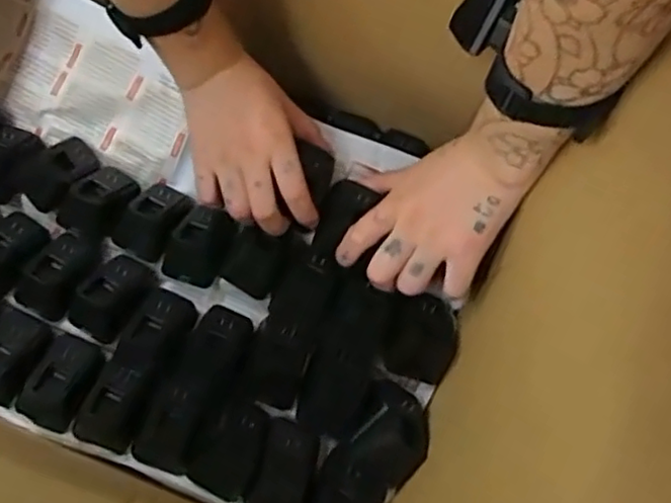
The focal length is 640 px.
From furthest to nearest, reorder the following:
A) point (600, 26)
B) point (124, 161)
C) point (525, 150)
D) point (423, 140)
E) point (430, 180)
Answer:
point (423, 140)
point (124, 161)
point (430, 180)
point (525, 150)
point (600, 26)

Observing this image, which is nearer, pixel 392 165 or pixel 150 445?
pixel 150 445

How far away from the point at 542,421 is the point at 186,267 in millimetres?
273

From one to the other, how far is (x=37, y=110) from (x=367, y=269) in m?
0.304

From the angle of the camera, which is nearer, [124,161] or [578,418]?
[578,418]

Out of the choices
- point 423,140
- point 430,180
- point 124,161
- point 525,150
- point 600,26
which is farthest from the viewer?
point 423,140

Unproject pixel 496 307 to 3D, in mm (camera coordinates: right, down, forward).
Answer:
(105, 36, 458)

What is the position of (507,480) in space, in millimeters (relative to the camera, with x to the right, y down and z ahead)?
(86, 117, 359)

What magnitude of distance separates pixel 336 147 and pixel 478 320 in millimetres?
179

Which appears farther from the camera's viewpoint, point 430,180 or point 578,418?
point 430,180

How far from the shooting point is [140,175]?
525 millimetres

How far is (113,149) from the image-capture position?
20.39 inches

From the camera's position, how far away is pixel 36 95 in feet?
1.660

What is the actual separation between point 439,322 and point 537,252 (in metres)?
0.107

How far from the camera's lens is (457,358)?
0.490 meters

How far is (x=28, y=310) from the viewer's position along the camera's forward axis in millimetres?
474

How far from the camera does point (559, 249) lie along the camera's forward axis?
15.16 inches

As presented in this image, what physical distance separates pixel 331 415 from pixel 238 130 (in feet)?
0.710

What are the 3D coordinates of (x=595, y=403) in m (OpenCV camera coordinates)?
(0.105, 0.062, 0.291)

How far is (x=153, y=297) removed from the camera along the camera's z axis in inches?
18.55

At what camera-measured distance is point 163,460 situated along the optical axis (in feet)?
1.459

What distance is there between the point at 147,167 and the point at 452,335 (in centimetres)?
27.6

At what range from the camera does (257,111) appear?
0.455m
